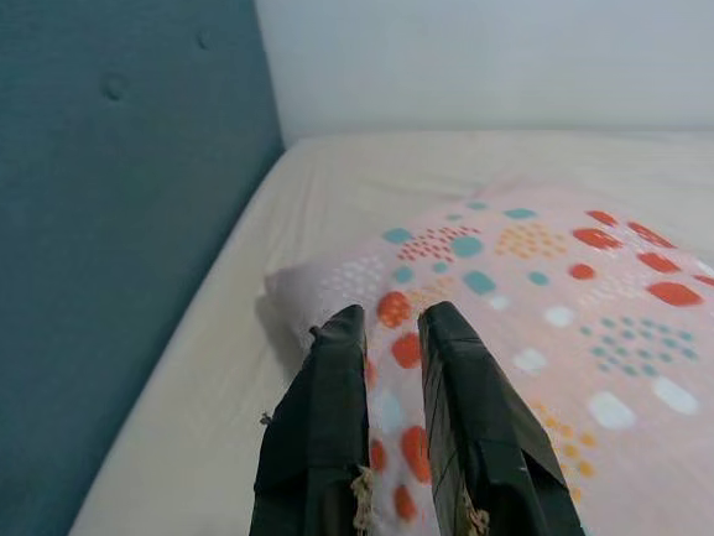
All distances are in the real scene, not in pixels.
The spot at x=119, y=406 and the spot at x=333, y=100 sit about 0.623 m from each other.
Of the spot at x=119, y=406 and the spot at x=516, y=411, the one sitting further away is the spot at x=119, y=406.
Of the two, the spot at x=627, y=389 and the spot at x=305, y=93, the one nearest the camera is the spot at x=627, y=389.
